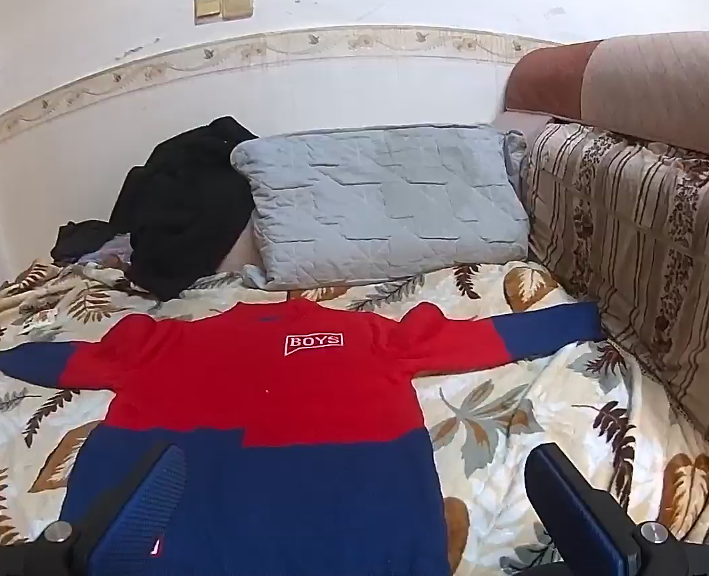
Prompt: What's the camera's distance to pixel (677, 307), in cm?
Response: 44 cm

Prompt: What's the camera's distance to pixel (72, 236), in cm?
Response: 104 cm

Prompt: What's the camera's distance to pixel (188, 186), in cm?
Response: 91 cm

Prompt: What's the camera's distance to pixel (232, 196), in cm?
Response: 88 cm

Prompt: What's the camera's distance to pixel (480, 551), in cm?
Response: 29 cm

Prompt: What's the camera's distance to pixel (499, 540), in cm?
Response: 30 cm

